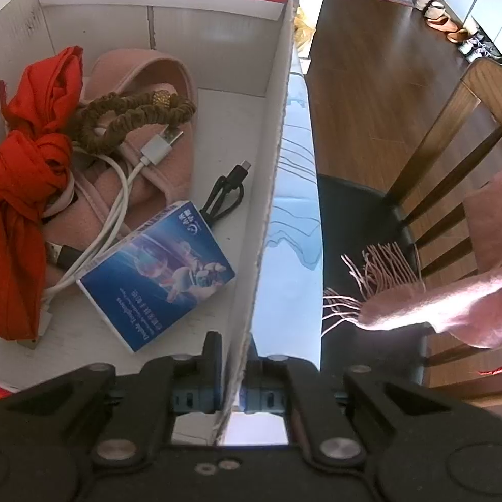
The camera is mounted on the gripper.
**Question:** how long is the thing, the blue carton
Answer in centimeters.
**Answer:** 7.3 centimeters

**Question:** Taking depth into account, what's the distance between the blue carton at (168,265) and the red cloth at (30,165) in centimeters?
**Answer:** 9.8 centimeters

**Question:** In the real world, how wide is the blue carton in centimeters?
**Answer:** 5.1 centimeters

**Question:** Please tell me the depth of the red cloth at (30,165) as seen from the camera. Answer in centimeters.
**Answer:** 18.9 centimeters

